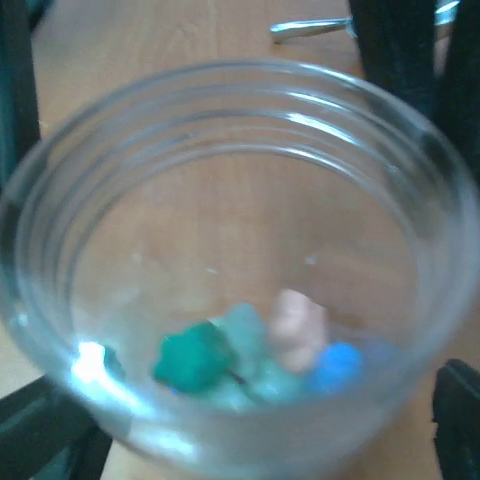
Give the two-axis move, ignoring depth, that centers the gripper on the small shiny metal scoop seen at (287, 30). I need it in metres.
0.004 meters right / 0.088 meters up.

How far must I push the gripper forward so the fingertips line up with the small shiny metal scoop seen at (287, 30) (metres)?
Approximately 0.304 meters.

